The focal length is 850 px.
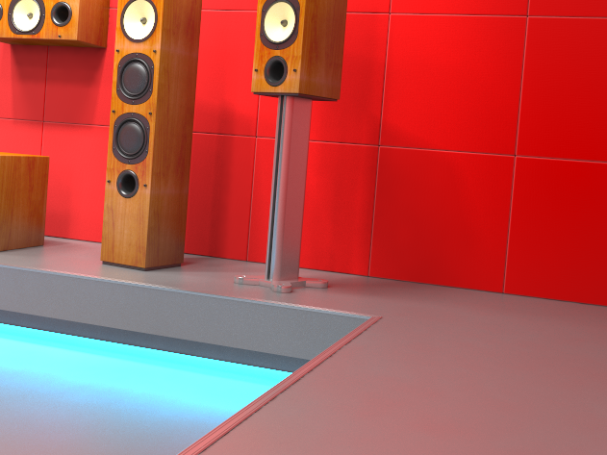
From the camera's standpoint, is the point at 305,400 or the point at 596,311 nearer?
the point at 305,400

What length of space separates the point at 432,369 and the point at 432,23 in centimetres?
164

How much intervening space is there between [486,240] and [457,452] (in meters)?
1.82

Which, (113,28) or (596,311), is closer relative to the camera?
(596,311)

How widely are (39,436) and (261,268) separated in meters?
1.37

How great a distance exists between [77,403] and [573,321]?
1497mm

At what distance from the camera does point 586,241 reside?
303 centimetres

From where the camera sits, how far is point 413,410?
1605mm

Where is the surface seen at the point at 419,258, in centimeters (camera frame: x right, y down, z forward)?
(43, 11, 321)

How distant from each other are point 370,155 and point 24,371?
58.3 inches

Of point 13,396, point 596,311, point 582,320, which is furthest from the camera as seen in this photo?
point 596,311

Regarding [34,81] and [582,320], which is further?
[34,81]

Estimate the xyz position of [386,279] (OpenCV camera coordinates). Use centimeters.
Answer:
(31, 19, 325)

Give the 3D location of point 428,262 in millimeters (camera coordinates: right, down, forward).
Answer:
(464, 127, 3206)

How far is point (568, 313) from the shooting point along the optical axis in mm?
2826

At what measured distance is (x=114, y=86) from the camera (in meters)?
2.99

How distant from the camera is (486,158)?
3117mm

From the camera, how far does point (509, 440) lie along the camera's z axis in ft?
4.86

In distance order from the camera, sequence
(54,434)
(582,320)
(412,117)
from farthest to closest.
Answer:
(412,117)
(582,320)
(54,434)

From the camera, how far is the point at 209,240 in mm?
3472

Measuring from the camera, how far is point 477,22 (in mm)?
3093

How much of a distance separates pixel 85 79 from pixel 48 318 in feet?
3.66

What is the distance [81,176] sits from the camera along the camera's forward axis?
364 cm
